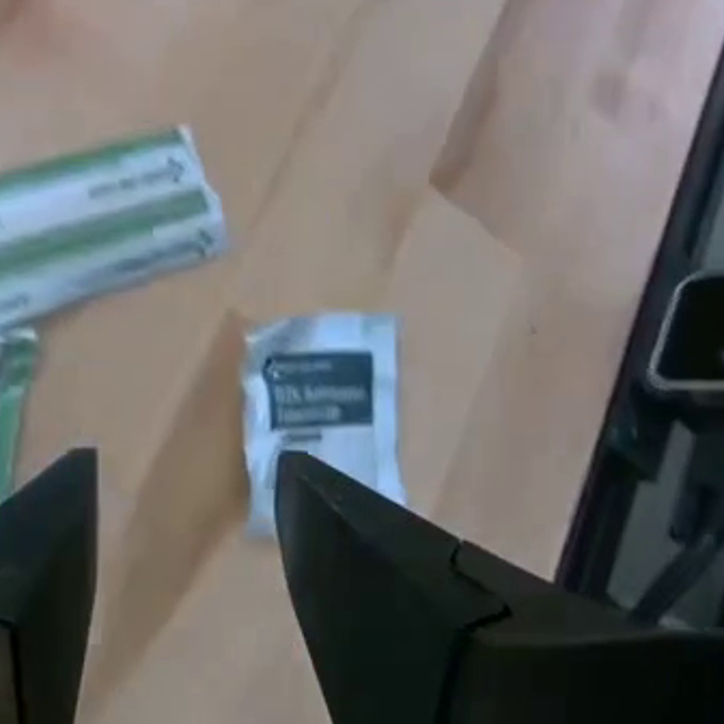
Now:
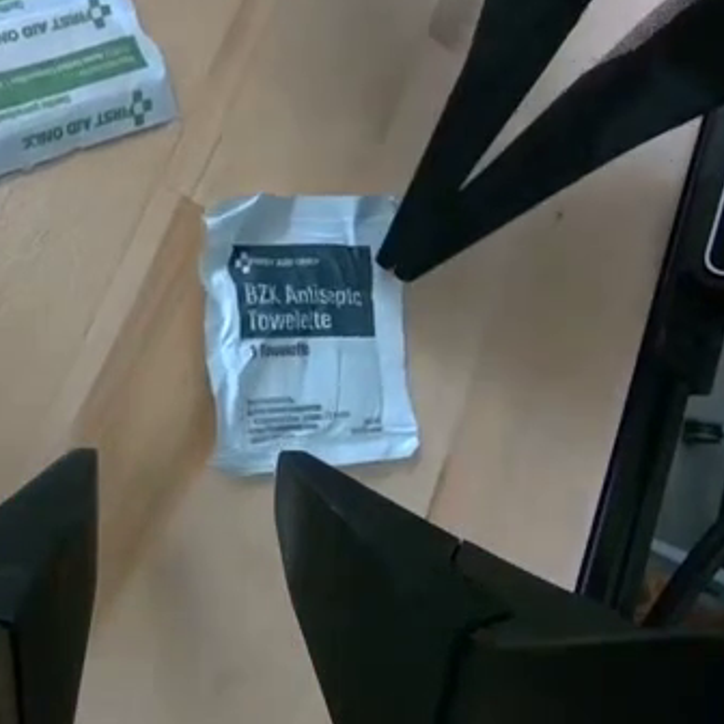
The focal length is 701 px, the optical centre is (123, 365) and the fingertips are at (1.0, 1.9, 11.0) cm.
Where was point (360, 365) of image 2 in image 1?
[362, 448]
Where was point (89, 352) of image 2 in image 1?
[153, 434]
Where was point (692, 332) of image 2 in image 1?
[642, 432]
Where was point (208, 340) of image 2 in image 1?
[245, 431]
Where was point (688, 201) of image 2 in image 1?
[641, 320]
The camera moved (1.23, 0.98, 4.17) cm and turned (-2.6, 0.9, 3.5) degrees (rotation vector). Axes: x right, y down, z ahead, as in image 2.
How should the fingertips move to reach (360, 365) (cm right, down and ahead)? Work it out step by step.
Same point in image 1: (362, 448)
Lens distortion: small
Without the rotation = (362, 448) rotated by (2.6, -0.9, -3.5) degrees = (352, 401)
Shift in y = 401 - 365 = 36 px
Pixels from centre = 401 - 365 = 36 px
Depth = (focal length * move down - pixels from centre * move ahead) / shift = (701 * 0.98 - 36 * 4.17) / 36 = (686.98 - 150.12) / 36 = 536.86 / 36 = 14.9 cm
Right of the camera = (x - centre x) * depth / focal length = (360 - 123) * 14.9 / 701 = 5.0 cm
Down from the camera = (y - centre y) * depth / focal length = (365 - 365) * 14.9 / 701 = 0.0 cm
From the fingertips = (right, down, depth) - fingertips = (5.0, 0.0, 14.9) - (1.0, 1.9, 11.0) = (4.0, -1.9, 3.9) cm
If I closed now, would that point be between the fingertips? no
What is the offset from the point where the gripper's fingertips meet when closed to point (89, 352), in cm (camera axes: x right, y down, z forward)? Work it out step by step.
Same point in image 1: (153, 434)
Lens distortion: small
Without the rotation = (153, 434) rotated by (2.6, -0.9, -3.5) degrees = (145, 400)
Shift in x = 145 - 89 = 56 px
Pixels from centre = 145 - 123 = 22 px
Depth = (focal length * move right - pixels from centre * move ahead) / shift = (701 * 1.23 - 22 * 4.17) / 56 = (862.23 - 91.74) / 56 = 770.49 / 56 = 13.8 cm
Right of the camera = (x - centre x) * depth / focal length = (89 - 123) * 13.8 / 701 = -0.7 cm
Down from the camera = (y - centre y) * depth / focal length = (352 - 365) * 13.8 / 701 = -0.3 cm
From the fingertips = (right, down, depth) - fingertips = (-0.7, -0.3, 13.8) - (1.0, 1.9, 11.0) = (-1.7, -2.2, 2.8) cm
If I closed now, would that point be between the fingertips? no
